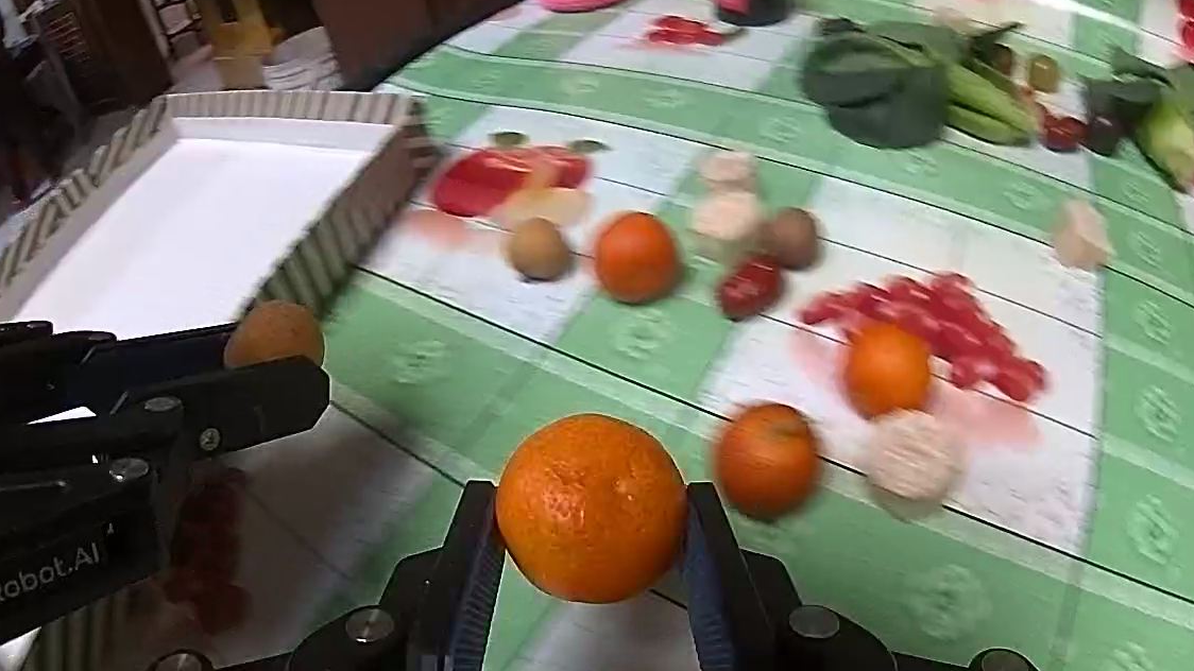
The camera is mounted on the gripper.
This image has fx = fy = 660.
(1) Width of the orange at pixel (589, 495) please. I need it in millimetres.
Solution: 32mm.
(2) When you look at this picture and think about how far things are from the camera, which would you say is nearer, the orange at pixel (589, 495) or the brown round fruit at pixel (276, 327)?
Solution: The orange.
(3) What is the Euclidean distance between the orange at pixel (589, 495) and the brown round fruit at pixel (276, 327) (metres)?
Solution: 0.096m.
